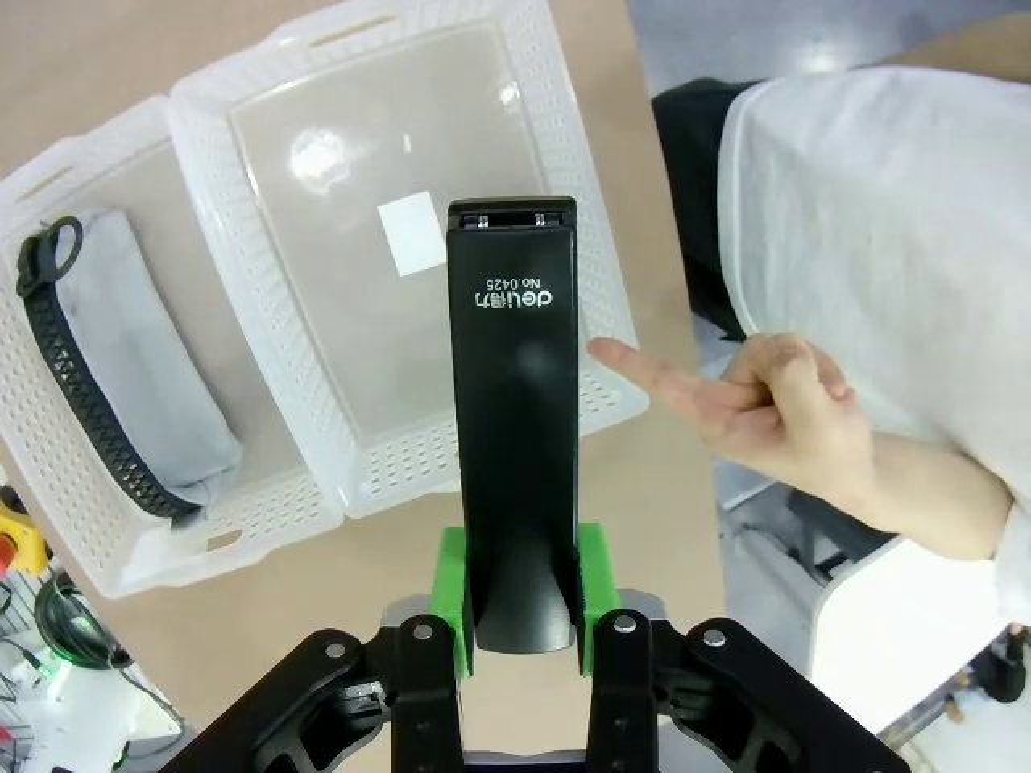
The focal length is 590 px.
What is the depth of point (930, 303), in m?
0.338
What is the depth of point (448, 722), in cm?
8.1
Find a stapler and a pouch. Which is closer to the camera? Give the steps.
Stapler: pixel (516, 405), depth ≈ 12.2 cm
Pouch: pixel (142, 363), depth ≈ 34.1 cm
Comparison: 12.2 < 34.1
Answer: stapler
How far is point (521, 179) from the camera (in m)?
0.378
